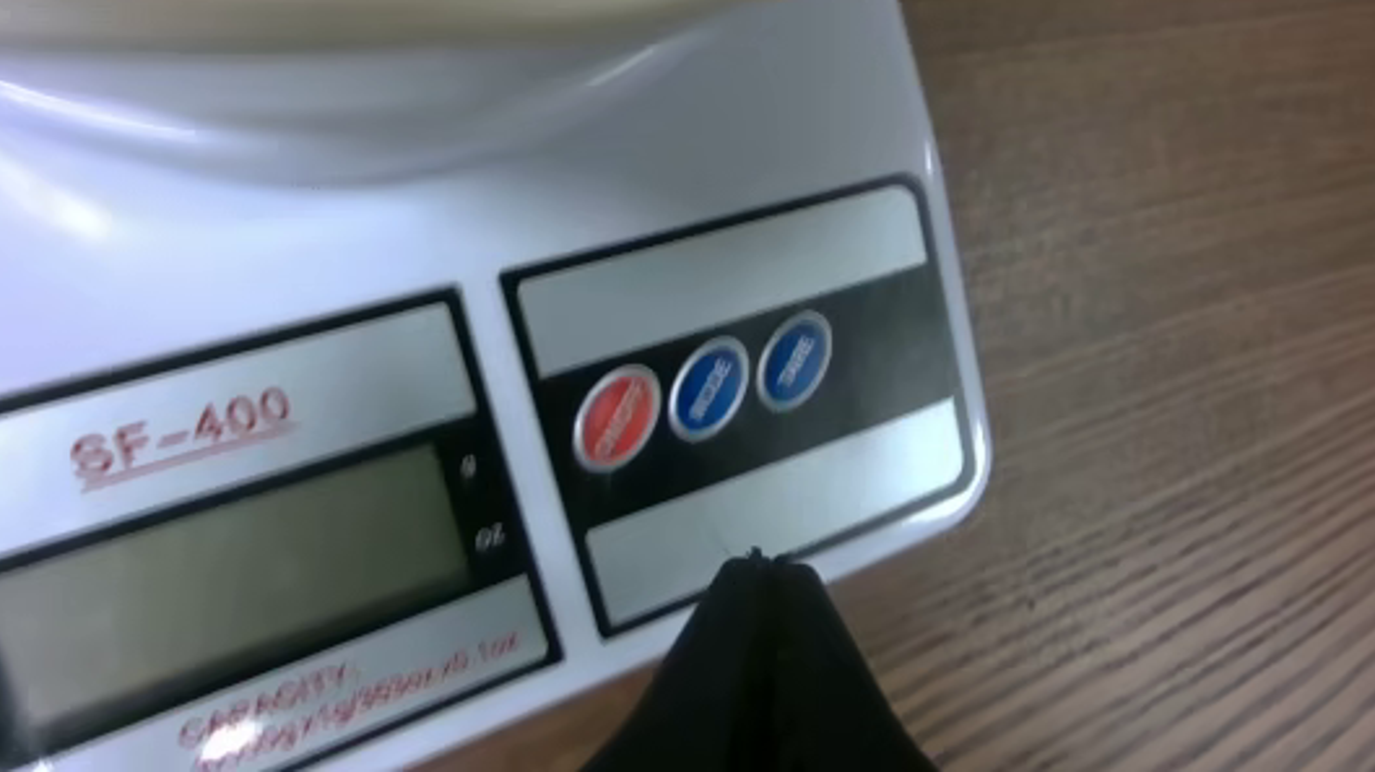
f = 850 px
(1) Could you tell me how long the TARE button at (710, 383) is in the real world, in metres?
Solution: ~0.016 metres
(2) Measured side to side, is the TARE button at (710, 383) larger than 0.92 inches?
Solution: no
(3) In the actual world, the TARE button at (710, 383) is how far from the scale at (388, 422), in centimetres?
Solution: ~4.4 centimetres
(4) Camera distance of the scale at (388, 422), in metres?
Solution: ~0.107 metres
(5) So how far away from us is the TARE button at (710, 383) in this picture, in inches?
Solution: ~4.9 inches
